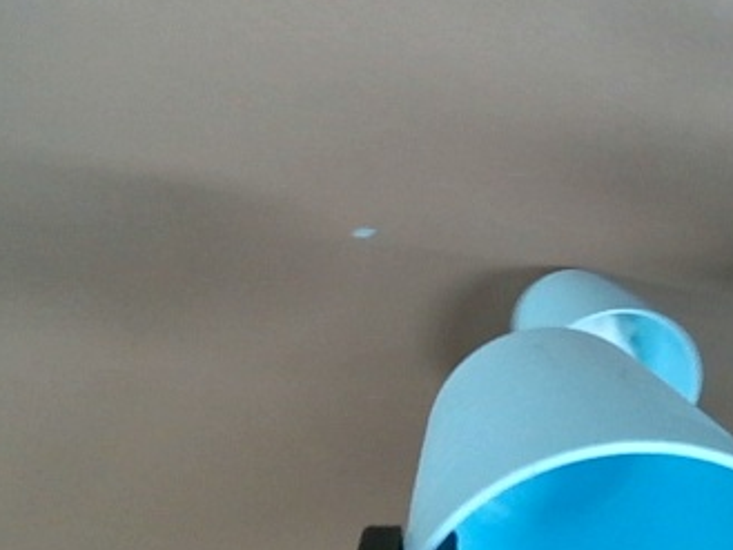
camera depth of point column 393, row 79 (centimeters) = 40
more distant of point column 720, row 470 / point column 344, row 493 = point column 344, row 493
point column 257, row 76 depth estimate (centimeters) = 39
depth at point column 729, row 308 (centimeters) = 44
spatial distance point column 257, row 76 to point column 30, row 292 (centimeters) = 15
point column 281, row 181 depth value (centimeters) = 41
